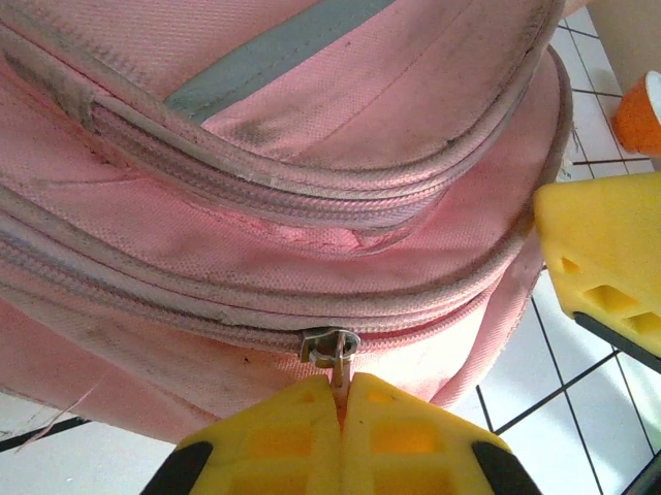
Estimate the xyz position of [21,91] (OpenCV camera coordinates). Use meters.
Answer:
(-0.058, -0.030, 0.077)

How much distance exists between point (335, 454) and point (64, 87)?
0.080 m

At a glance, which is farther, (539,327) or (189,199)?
(539,327)

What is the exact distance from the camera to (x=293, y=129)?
0.090 m

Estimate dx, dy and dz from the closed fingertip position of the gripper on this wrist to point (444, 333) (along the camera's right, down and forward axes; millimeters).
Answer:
(27, -14, 7)

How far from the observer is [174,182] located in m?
0.079

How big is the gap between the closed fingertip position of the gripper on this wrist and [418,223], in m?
0.046

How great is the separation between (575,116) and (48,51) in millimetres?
569

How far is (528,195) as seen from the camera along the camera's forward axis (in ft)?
0.368

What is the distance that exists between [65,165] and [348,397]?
0.070 meters

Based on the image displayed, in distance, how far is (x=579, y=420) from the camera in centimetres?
34.1

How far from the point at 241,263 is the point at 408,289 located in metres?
0.036

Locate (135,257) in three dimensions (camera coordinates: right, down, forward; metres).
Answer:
(-0.036, 0.001, 0.075)

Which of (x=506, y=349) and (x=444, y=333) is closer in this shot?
(x=444, y=333)

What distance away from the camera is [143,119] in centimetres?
7.4

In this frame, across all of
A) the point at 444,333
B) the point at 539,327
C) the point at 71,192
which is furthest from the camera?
the point at 539,327

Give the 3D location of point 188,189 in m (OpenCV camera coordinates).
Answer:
(-0.027, -0.012, 0.080)

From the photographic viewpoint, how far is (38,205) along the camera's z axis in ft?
0.236

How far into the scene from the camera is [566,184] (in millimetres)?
106

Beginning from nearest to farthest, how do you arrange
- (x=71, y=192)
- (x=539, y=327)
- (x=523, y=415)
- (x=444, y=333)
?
1. (x=71, y=192)
2. (x=444, y=333)
3. (x=523, y=415)
4. (x=539, y=327)

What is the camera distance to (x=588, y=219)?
0.101 meters

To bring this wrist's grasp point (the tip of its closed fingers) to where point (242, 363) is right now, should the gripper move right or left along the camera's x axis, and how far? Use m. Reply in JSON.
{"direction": "left", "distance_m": 0.020}

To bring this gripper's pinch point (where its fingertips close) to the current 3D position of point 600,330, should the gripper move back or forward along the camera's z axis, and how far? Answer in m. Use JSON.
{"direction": "forward", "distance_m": 0.021}

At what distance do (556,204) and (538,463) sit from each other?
0.280 m

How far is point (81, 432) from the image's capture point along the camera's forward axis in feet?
0.559
